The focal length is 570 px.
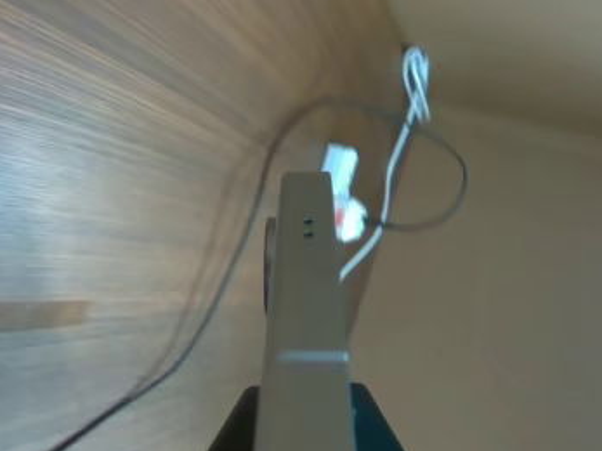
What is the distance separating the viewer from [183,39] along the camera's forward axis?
14.10 inches

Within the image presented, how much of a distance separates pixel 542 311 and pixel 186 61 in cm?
79.7

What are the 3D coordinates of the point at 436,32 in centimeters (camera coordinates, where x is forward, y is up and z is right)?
(73.3, 25.4, 17.8)

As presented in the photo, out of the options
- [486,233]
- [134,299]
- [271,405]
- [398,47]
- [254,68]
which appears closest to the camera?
[271,405]

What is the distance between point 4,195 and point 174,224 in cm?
15.1

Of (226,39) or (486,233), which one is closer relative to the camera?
(226,39)

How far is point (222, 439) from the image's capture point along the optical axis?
7.4cm

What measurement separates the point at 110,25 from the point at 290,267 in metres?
0.250

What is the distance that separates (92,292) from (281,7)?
0.273 meters

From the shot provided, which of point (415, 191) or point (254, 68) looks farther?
point (415, 191)

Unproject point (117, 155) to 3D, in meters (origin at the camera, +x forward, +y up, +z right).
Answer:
(0.333, 0.042, -0.109)

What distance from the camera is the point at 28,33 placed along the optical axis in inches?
10.06

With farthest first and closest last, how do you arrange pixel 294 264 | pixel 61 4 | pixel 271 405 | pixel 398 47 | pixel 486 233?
pixel 486 233 → pixel 398 47 → pixel 61 4 → pixel 294 264 → pixel 271 405

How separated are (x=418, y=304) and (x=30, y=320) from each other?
2.648 feet

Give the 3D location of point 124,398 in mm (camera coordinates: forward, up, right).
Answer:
(414, -126, -130)

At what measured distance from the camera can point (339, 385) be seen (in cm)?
7.7

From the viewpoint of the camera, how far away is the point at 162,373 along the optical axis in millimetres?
455

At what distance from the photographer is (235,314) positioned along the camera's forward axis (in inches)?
21.78

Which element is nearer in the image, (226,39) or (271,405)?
(271,405)

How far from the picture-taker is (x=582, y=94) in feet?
2.566

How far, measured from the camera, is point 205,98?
399mm

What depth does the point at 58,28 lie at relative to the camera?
26.9 cm

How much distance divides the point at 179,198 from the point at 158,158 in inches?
1.70
